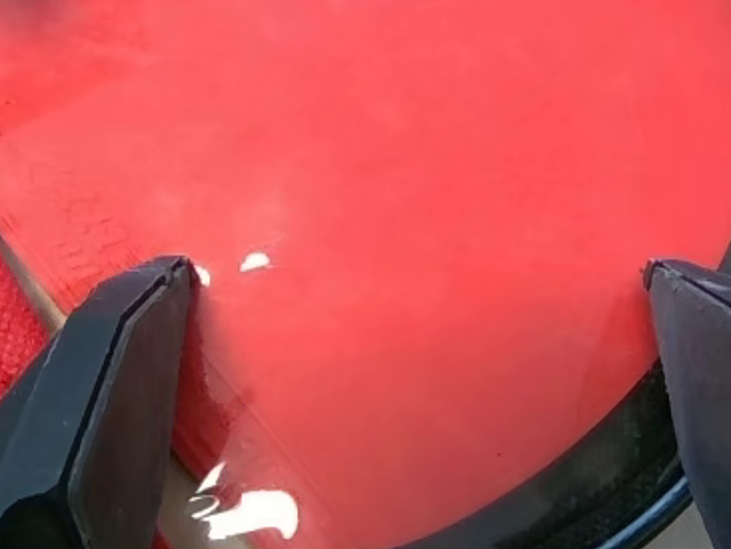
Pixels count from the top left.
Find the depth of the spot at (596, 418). Approx. 4.5 in
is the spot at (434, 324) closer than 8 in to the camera Yes
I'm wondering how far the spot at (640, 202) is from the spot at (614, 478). Approx. 1.7 in
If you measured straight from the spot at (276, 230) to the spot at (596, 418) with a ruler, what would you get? Approx. 2.1 in
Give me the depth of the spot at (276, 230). Approx. 4.6 in
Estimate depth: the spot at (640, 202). Approx. 4.9 in
